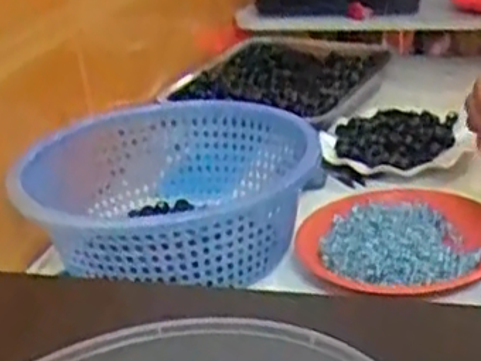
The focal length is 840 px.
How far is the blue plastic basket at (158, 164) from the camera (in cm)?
79.1
